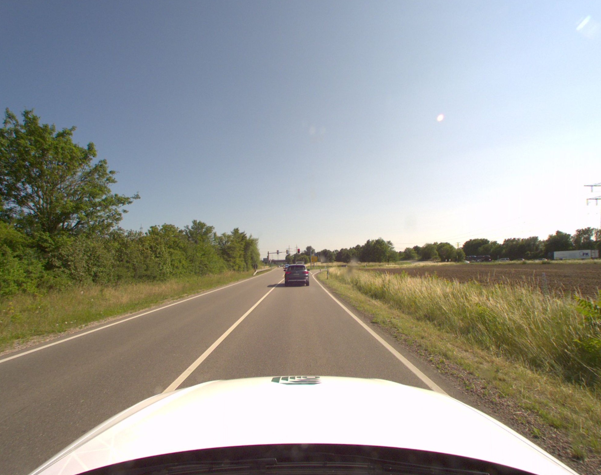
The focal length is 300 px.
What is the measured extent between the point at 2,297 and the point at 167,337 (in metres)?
6.79

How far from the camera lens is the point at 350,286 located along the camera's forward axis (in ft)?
65.2

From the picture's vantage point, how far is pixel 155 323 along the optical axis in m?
7.66

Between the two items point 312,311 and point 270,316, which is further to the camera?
point 312,311

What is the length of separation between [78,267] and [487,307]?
14078 mm

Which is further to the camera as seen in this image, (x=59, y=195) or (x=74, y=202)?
(x=74, y=202)

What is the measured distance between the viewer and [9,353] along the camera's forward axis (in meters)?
5.08

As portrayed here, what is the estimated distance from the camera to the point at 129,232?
64.8ft

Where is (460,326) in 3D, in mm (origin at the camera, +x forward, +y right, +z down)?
(7180, 3869, 2142)

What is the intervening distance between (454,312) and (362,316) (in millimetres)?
2394

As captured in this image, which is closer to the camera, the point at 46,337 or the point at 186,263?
the point at 46,337

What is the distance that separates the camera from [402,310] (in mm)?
10399

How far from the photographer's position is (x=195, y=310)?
9925 millimetres

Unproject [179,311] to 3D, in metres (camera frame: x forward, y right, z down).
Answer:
(9.71, -4.13, 2.49)

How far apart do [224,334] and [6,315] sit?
7056mm

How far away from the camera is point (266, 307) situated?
10479 mm

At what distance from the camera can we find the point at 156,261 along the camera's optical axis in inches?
748

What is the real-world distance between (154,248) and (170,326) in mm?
14398

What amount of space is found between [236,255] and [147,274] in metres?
29.0

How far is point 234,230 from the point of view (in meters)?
48.8

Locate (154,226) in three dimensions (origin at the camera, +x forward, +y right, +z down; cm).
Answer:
(2285, -1144, -83)

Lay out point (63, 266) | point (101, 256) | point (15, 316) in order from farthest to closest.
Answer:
point (101, 256), point (63, 266), point (15, 316)

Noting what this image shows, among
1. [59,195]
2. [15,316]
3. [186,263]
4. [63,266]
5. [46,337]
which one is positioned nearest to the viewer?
[46,337]
